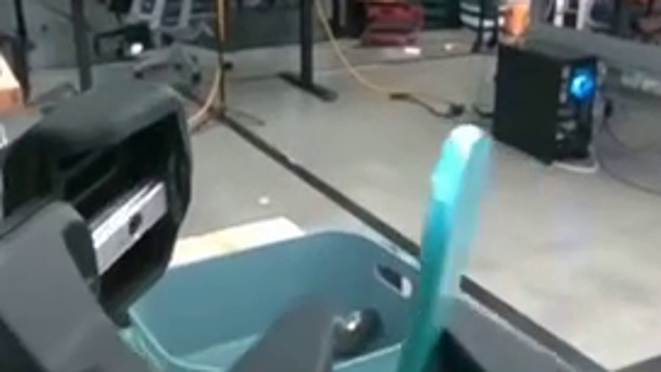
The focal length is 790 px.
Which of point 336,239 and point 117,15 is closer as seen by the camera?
point 336,239

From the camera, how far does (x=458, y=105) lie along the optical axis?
4.422 metres

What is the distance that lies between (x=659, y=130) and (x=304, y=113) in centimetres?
182.3

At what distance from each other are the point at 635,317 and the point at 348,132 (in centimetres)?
202.8

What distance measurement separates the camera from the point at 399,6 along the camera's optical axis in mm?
5577

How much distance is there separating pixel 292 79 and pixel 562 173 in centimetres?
213.8

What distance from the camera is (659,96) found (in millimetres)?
3757

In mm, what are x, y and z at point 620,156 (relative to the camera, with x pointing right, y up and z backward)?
(1320, 132, -3616)

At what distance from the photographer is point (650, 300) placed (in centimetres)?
239.8

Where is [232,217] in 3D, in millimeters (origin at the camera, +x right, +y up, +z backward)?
(-381, -122, -3056)

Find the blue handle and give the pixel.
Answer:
(426, 290)

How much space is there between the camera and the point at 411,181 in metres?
3.391

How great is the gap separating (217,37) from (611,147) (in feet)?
7.797

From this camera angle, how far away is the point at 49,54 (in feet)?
15.344

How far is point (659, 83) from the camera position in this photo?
3.754 m

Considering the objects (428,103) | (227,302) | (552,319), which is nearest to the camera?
(227,302)

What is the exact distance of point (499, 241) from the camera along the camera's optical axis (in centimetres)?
281.6

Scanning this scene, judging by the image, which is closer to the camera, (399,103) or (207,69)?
(399,103)
